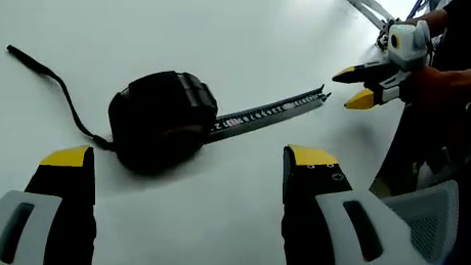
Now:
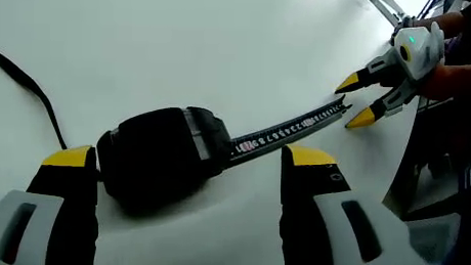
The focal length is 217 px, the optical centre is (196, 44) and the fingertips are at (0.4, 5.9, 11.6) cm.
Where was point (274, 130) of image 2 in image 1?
[257, 111]
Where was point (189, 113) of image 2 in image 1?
[189, 86]
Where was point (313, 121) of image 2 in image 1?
[294, 105]
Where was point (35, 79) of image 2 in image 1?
[51, 69]
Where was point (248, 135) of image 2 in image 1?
[233, 114]
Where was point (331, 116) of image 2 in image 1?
[311, 102]
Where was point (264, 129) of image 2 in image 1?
[248, 110]
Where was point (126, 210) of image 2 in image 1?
[132, 172]
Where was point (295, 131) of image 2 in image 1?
[276, 112]
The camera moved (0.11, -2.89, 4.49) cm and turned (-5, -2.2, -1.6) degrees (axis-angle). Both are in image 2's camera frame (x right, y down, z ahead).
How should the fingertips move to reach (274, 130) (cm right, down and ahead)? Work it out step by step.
In image 1: (257, 111)
Lens distortion: too large to triangulate
Estimated depth ≈ 21.4 cm
Right of the camera ≈ 8.7 cm
Down from the camera ≈ 9.5 cm
Offset = (right, down, depth) - fingertips = (8.7, 9.5, 21.4) - (0.4, 5.9, 11.6) = (8.3, 3.6, 9.8) cm
Between the fingers? no
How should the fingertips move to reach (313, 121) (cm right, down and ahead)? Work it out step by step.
In image 1: (294, 105)
Lens distortion: too large to triangulate
Estimated depth ≈ 23.8 cm
Right of the camera ≈ 15.3 cm
Down from the camera ≈ 10.0 cm
Offset = (right, down, depth) - fingertips = (15.3, 10.0, 23.8) - (0.4, 5.9, 11.6) = (14.9, 4.1, 12.2) cm
Between the fingers? no
